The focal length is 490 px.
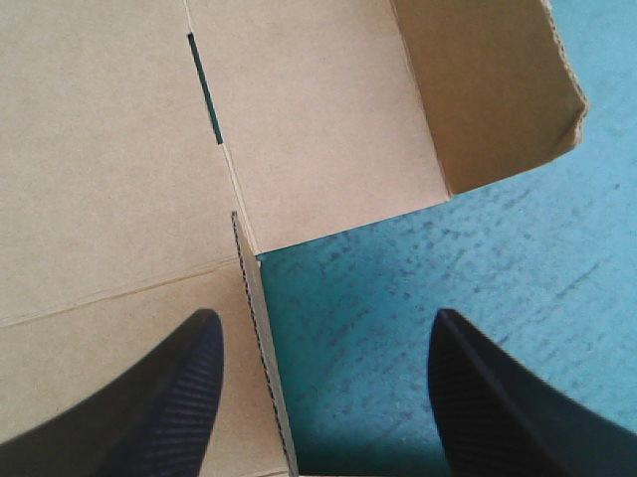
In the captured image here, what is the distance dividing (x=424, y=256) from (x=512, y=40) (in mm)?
111

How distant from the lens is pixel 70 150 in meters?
0.258

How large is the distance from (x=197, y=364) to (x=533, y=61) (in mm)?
133

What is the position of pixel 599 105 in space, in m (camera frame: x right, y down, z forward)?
(0.135, -0.052, 0.237)

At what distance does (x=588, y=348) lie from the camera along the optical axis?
233 mm

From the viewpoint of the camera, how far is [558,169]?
0.237 meters

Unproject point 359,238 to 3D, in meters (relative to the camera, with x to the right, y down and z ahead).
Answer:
(0.021, 0.011, 0.244)

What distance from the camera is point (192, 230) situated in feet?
0.822

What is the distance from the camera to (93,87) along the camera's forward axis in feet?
0.847

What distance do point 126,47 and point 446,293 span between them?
206 mm

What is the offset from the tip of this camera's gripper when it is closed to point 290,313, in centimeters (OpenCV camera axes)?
(-1.5, 1.7, 12.2)

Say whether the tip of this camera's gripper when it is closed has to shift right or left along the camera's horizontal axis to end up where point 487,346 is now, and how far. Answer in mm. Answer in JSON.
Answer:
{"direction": "right", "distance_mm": 32}

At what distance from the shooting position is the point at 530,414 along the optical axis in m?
0.075

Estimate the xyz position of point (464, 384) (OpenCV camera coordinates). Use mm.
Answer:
(28, 33, 96)

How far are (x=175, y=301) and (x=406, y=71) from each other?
164mm

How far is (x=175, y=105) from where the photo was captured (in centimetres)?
25.4

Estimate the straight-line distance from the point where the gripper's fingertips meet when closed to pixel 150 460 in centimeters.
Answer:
5.4

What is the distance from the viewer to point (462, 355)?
3.78 inches

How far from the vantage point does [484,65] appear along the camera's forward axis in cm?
18.3

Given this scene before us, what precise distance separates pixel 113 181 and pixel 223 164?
0.190 feet

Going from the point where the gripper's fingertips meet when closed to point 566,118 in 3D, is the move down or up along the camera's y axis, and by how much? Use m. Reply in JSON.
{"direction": "up", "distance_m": 0.061}

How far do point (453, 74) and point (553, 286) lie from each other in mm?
112
